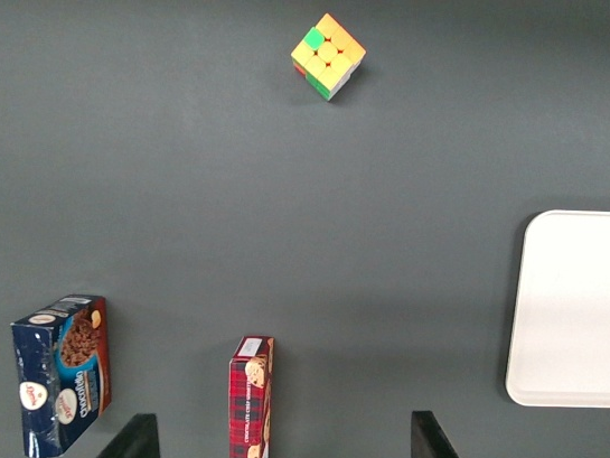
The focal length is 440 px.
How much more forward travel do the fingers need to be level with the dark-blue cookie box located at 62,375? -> approximately 312 mm
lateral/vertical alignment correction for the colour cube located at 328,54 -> 30 mm to the right and 233 mm up
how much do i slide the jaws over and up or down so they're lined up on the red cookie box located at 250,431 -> 60 mm to the left and 187 mm down
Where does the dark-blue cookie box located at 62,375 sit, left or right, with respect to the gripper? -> left
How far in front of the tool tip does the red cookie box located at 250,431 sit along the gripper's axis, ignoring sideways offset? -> approximately 319 mm
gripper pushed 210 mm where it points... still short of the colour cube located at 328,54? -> yes
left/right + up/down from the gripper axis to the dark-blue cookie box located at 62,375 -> 271 mm to the left and 115 mm down
